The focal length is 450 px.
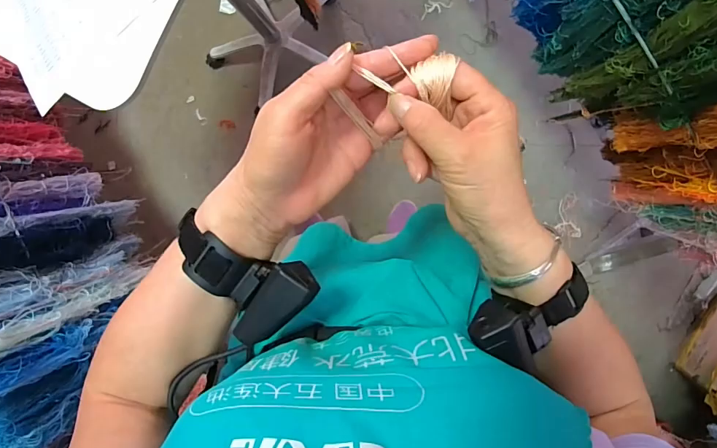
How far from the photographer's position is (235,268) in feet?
0.966

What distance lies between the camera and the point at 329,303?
1.288ft

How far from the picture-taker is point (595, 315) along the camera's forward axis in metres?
0.297

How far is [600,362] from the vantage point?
292 millimetres

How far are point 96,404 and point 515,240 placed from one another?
0.322m

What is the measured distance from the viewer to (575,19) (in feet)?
2.141

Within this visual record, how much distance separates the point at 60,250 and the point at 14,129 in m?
0.276

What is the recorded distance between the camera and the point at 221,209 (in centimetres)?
28.3

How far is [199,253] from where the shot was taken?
0.288 metres

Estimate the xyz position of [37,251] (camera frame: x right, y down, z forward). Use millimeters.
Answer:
(-558, 67, 644)

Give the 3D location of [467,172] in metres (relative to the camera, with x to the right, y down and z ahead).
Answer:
(0.065, -0.030, 0.261)

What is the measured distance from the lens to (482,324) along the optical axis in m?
0.285

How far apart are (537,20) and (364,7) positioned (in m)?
0.684

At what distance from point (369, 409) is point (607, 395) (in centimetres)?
20.0

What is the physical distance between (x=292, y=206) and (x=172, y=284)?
99 mm

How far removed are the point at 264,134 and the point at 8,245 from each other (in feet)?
2.044

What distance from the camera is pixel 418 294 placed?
0.390m

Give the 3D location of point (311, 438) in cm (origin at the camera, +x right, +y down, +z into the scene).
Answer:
(-2.3, 11.0, 21.0)
